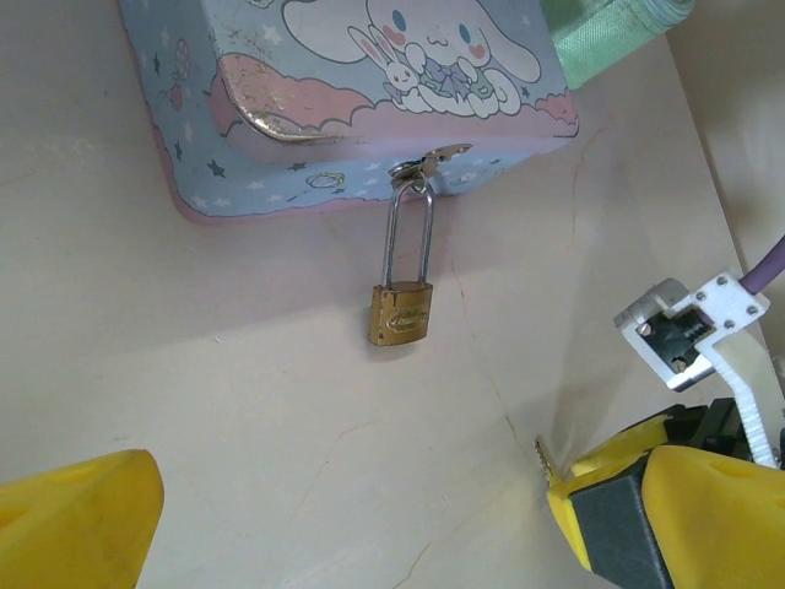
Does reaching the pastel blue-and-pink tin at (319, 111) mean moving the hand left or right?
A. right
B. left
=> B
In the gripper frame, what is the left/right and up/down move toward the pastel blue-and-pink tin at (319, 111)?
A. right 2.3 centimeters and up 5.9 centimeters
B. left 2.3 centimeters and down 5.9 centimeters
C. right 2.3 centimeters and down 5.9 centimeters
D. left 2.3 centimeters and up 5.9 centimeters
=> D
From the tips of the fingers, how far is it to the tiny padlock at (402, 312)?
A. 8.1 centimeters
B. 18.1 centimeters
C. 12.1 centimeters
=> C
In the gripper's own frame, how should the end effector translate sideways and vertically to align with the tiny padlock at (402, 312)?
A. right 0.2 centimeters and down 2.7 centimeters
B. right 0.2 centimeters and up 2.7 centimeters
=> A
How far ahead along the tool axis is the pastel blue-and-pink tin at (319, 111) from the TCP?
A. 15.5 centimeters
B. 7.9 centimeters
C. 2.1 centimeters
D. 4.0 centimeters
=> B
